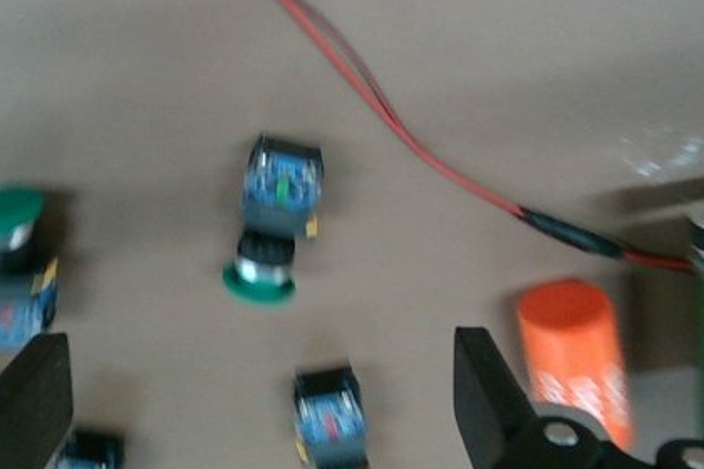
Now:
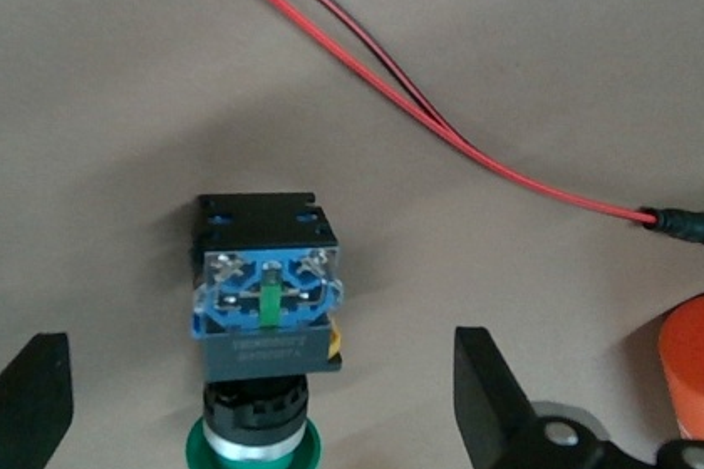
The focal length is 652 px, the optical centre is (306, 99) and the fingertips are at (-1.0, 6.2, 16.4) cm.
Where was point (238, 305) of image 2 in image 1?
[266, 189]
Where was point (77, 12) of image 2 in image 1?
[221, 28]
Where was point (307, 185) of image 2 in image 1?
[317, 142]
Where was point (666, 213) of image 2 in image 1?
[532, 213]
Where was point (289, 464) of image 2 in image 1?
[274, 289]
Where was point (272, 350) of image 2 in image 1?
[278, 219]
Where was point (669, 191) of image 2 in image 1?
[536, 199]
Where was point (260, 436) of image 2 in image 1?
[263, 266]
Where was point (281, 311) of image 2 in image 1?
[287, 198]
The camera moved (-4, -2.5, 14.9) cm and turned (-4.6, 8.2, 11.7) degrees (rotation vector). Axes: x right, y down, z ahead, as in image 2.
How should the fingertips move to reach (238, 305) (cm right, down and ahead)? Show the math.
Same point in image 1: (266, 189)
Lens distortion: small
Without the rotation = (266, 189) rotated by (4.6, -8.2, -11.7) degrees = (186, 153)
Disparity in y = 153 - 305 = -152 px
Pixels from centre = 153 - 99 = 54 px
Depth = (focal length * move down - pixels from centre * move ahead) / disparity = (652 * (-2.5) - 54 * 14.9) / (-152) = (-1630 - 804.6) / (-152) = -2434.6 / (-152) = 16.0 cm
Right of the camera = (x - centre x) * depth / focal length = (238 - 306) * 16.0 / 652 = -1.7 cm
Down from the camera = (y - centre y) * depth / focal length = (305 - 99) * 16.0 / 652 = 5.1 cm
Offset = (right, down, depth) - fingertips = (-1.7, 5.1, 16.0) - (-1.0, 6.2, 16.4) = (-0.7, -1.1, -0.4) cm
Between the fingers? maybe
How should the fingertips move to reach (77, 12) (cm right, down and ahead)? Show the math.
Same point in image 1: (221, 28)
Lens distortion: small
Without the rotation = (221, 28) rotated by (4.6, -8.2, -11.7) degrees = (104, 1)
Disparity in x = 104 - 77 = 27 px
Pixels from centre = 104 - 306 = -202 px
Depth = (focal length * move right - pixels from centre * move ahead) / disparity = (652 * (-4) - (-202) * 14.9) / 27 = (-2608 - (-3009.8)) / 27 = 401.8 / 27 = 14.9 cm
Right of the camera = (x - centre x) * depth / focal length = (77 - 306) * 14.9 / 652 = -5.2 cm
Down from the camera = (y - centre y) * depth / focal length = (12 - 99) * 14.9 / 652 = -2.0 cm
Offset = (right, down, depth) - fingertips = (-5.2, -2.0, 14.9) - (-1.0, 6.2, 16.4) = (-4.2, -8.2, -1.5) cm
Between the fingers? no
